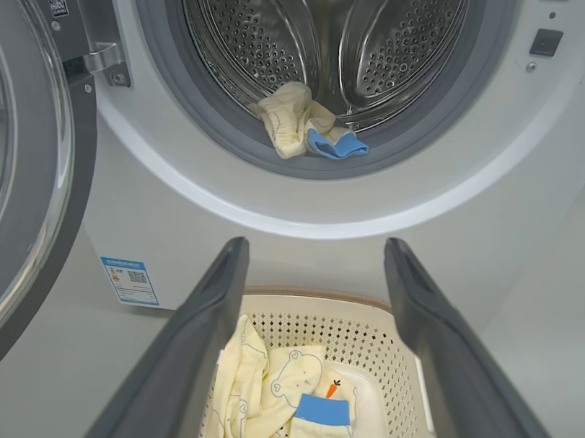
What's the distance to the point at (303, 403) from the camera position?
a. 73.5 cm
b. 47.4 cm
b
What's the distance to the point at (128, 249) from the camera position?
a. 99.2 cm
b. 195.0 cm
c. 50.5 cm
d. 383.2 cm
c
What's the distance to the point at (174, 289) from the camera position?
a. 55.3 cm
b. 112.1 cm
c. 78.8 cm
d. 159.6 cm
a
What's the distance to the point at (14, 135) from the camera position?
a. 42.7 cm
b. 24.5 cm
b
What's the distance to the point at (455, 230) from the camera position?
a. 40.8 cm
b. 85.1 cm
a
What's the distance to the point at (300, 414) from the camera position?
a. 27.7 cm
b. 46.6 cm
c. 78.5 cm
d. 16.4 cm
b
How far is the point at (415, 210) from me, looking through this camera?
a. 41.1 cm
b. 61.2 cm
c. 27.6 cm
a
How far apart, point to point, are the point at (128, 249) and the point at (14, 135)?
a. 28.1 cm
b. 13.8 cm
a
